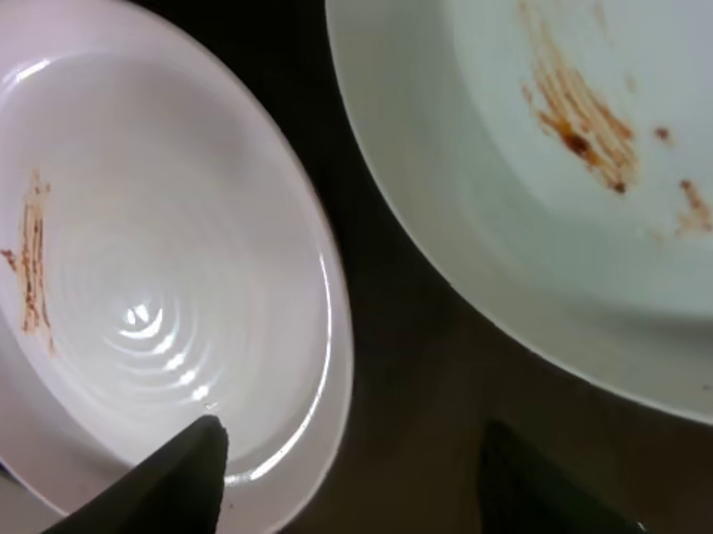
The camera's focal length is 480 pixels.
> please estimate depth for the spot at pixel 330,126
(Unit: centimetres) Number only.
14
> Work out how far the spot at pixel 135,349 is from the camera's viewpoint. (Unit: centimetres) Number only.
18
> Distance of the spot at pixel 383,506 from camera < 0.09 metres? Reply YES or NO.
NO
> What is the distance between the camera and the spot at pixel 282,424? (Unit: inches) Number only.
7
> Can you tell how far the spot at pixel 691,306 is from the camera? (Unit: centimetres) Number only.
12
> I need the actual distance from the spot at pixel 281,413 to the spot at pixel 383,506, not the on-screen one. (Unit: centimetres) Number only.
5
